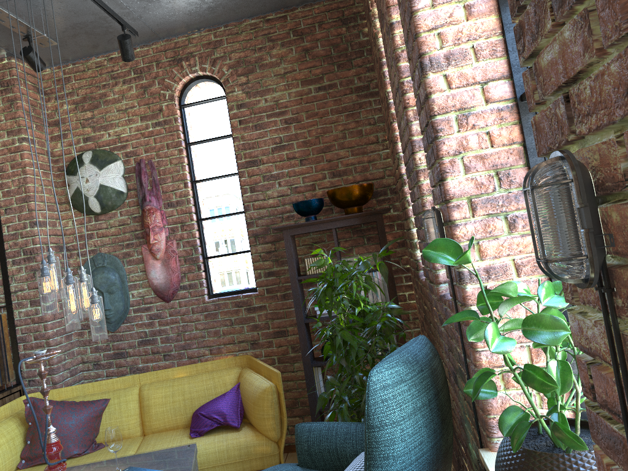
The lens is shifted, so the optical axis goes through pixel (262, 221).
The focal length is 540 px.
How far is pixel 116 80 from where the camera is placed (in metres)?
4.39

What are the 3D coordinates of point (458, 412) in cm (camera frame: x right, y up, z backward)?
(84, -81, -230)

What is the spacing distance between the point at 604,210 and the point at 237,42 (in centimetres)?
393

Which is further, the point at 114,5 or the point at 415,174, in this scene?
the point at 114,5

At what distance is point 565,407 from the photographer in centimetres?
108

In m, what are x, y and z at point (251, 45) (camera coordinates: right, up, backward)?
(-0.09, 1.36, -4.17)

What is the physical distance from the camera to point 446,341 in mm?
2304

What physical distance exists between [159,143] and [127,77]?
0.61 meters

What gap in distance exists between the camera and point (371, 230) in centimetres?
396

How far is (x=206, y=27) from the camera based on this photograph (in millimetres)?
4241

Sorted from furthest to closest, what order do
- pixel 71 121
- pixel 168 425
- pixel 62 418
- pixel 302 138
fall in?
pixel 71 121, pixel 302 138, pixel 168 425, pixel 62 418

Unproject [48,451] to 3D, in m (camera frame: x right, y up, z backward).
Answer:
(-1.03, -1.11, -2.60)

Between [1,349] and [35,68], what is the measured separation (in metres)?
2.01

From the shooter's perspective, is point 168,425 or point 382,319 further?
point 168,425

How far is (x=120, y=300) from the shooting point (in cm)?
426

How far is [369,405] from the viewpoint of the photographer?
5.57 feet

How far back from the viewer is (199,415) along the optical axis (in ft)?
11.8

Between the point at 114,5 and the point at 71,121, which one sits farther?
the point at 71,121

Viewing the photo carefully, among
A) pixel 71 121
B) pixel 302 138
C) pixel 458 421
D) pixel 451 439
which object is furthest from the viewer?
pixel 71 121

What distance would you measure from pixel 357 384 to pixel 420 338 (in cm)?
72

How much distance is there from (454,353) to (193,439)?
2.05 m

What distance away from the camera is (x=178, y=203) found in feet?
14.0

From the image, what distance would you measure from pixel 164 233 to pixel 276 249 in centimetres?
89
